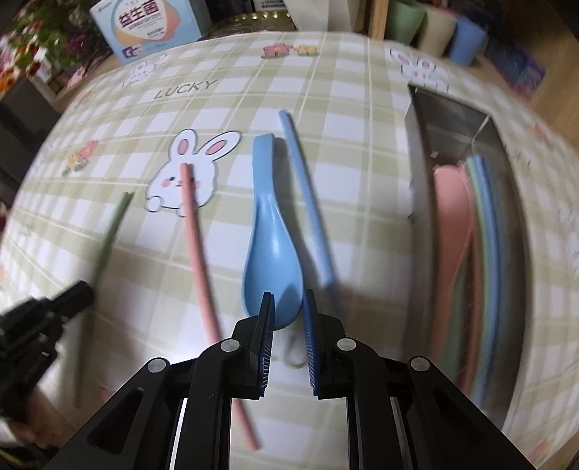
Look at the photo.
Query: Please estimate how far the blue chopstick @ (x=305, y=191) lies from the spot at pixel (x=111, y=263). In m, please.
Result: about 0.174 metres
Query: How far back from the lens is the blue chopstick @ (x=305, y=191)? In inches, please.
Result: about 6.6 inches
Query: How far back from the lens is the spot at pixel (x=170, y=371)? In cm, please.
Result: about 6.1 centimetres
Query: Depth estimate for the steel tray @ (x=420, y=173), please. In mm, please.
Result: about 140 millimetres
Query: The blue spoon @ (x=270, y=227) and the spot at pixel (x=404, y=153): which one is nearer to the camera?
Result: the blue spoon @ (x=270, y=227)
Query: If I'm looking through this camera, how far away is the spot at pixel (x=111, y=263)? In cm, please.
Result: about 16.3 centimetres
